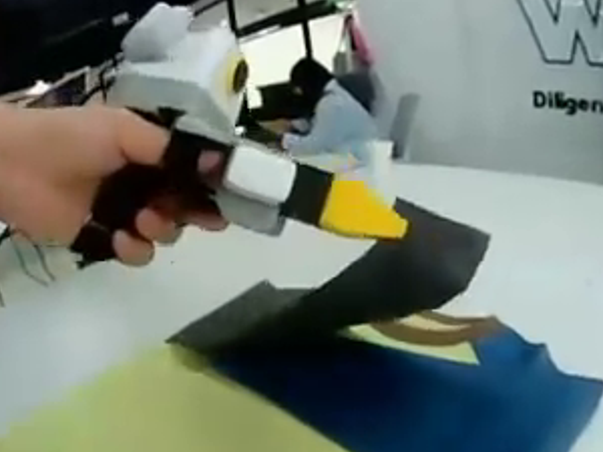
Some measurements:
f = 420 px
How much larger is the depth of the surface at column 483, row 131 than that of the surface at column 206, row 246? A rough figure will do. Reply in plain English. The extra depth of the surface at column 483, row 131 over the surface at column 206, row 246 is 180 centimeters.
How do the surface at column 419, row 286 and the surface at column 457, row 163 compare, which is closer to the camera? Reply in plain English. Between the surface at column 457, row 163 and the surface at column 419, row 286, the nearer to the camera turns out to be the surface at column 419, row 286.
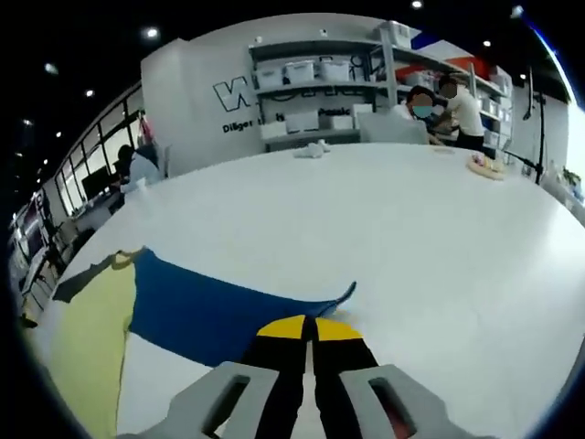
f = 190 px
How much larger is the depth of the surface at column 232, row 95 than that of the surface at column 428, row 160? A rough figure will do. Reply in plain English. The extra depth of the surface at column 232, row 95 over the surface at column 428, row 160 is 135 centimeters.
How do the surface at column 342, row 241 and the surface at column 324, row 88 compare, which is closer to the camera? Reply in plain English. Between the surface at column 324, row 88 and the surface at column 342, row 241, the nearer to the camera turns out to be the surface at column 342, row 241.
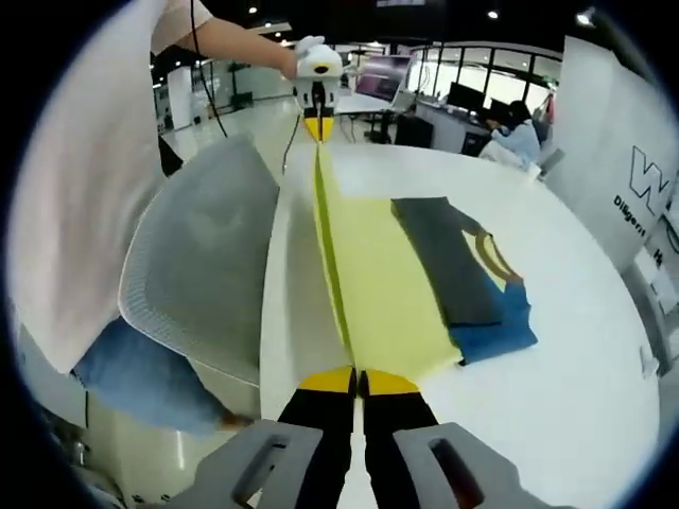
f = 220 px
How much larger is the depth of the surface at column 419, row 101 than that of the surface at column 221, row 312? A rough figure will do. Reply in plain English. The extra depth of the surface at column 419, row 101 over the surface at column 221, row 312 is 208 centimeters.
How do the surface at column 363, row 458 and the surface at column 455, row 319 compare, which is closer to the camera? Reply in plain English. Between the surface at column 455, row 319 and the surface at column 363, row 458, the nearer to the camera turns out to be the surface at column 363, row 458.
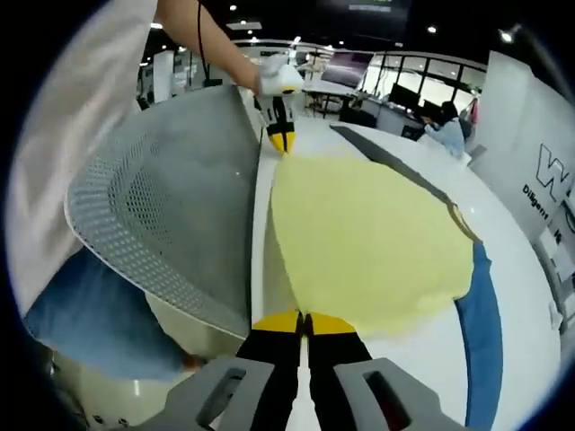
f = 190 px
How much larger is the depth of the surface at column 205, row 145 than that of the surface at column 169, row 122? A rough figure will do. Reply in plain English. The extra depth of the surface at column 205, row 145 over the surface at column 169, row 122 is 6 centimeters.
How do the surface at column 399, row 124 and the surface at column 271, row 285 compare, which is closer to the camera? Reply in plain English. Between the surface at column 271, row 285 and the surface at column 399, row 124, the nearer to the camera turns out to be the surface at column 271, row 285.
